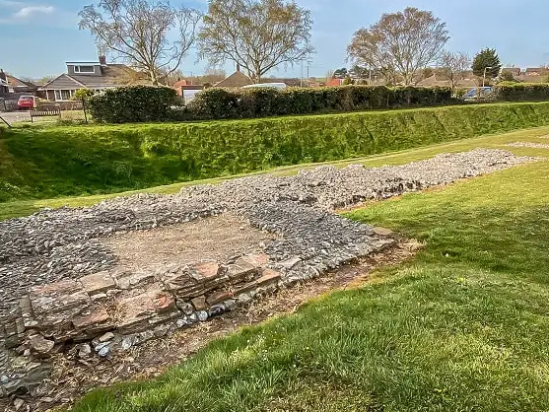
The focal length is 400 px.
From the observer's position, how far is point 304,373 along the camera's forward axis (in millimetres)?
3625

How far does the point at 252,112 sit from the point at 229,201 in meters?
18.6

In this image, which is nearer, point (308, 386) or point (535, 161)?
point (308, 386)

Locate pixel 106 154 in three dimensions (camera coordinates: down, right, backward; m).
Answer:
(-2.46, -7.70, -18.82)

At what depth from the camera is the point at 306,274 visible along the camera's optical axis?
6.49 meters

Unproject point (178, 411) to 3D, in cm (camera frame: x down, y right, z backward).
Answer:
(160, -73, -324)

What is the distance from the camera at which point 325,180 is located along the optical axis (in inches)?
533

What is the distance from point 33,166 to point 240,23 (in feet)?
116

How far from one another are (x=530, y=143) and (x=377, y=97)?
14814 millimetres

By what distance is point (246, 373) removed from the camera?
371 cm

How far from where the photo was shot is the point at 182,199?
11.2 meters

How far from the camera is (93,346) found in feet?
16.0

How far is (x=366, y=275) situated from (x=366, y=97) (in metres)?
29.1

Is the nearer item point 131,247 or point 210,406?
point 210,406

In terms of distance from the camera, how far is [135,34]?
4204 cm

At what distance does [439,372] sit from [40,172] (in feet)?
54.2

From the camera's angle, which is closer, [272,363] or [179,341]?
[272,363]

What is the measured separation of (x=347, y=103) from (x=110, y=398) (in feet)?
102

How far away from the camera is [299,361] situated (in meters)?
3.81

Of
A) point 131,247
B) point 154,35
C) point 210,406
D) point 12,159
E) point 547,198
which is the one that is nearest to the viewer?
point 210,406

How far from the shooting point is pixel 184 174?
62.9 feet

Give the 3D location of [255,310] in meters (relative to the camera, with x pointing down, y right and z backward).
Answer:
(1.44, -0.24, -5.64)

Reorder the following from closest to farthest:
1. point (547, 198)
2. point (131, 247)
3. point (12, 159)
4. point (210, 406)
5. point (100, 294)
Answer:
point (210, 406)
point (100, 294)
point (131, 247)
point (547, 198)
point (12, 159)
